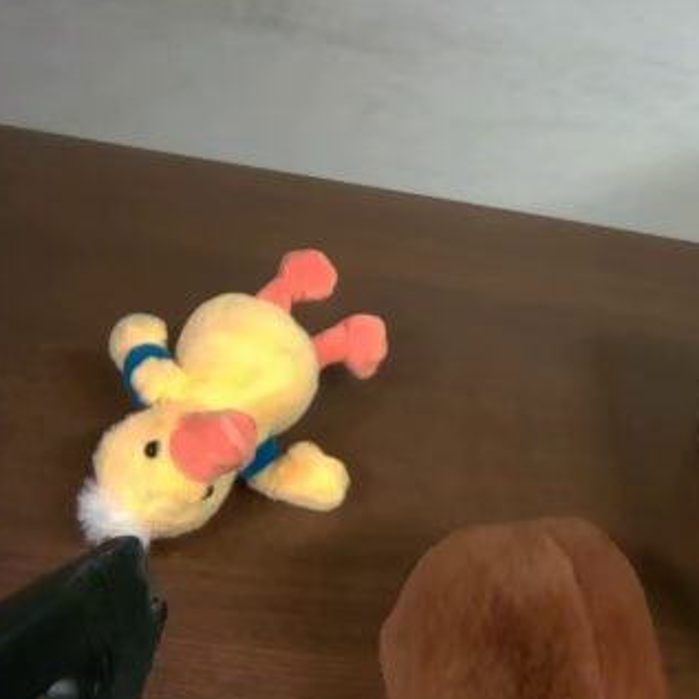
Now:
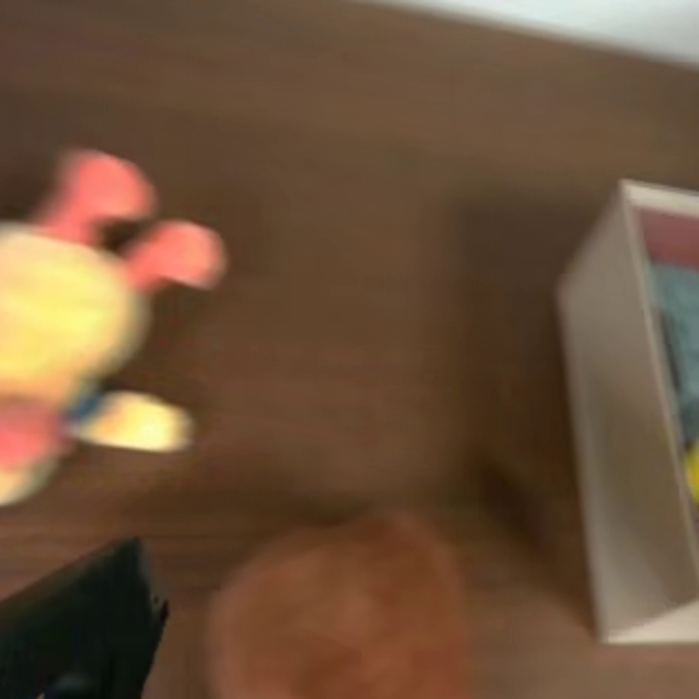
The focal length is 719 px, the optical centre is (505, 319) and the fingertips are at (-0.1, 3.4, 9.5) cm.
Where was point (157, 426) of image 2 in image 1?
[328, 478]
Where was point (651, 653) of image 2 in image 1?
out of view
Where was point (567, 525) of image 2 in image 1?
out of view
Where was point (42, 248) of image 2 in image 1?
[258, 304]
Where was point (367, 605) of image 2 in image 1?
[562, 555]
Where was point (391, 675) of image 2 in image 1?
[589, 622]
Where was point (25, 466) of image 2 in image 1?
[214, 485]
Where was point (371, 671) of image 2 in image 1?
[569, 614]
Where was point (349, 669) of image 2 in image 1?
[547, 612]
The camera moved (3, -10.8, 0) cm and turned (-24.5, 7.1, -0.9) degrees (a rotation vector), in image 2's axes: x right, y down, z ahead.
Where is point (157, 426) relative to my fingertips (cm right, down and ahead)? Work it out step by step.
Match in image 1: (328, 478)
Lens distortion: small
With the camera's turn undone = (328, 478) rotated by (24.5, -7.1, 0.9) degrees = (229, 162)
Disparity in y = 162 − 426 = -264 px
Pixels from centre = 162 − 319 = -157 px
Depth = (focal length × move down − pixels from centre × move ahead) / disparity = (719 × (-10.8) − (-157) × 0) / (-264) = (-7765.2 − 0) / (-264) = -7765.2 / (-264) = 29.4 cm
Right of the camera ≈ -14.4 cm
Down from the camera ≈ 4.4 cm
Offset = (right, down, depth) − fingertips = (-14.4, 4.4, 29.4) − (-0.1, 3.4, 9.5) = (-14.3, 1.0, 19.9) cm
Between the fingers? no
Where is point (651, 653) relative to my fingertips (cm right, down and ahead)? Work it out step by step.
Match in image 1: out of view, so can't triangulate
Estimated depth ≈ 31.5 cm
Right of the camera ≈ 6.4 cm
Down from the camera ≈ 14.8 cm
Offset = (right, down, depth) − fingertips = (6.4, 14.8, 31.5) − (-0.1, 3.4, 9.5) = (6.5, 11.4, 22.0) cm
Between the fingers? no
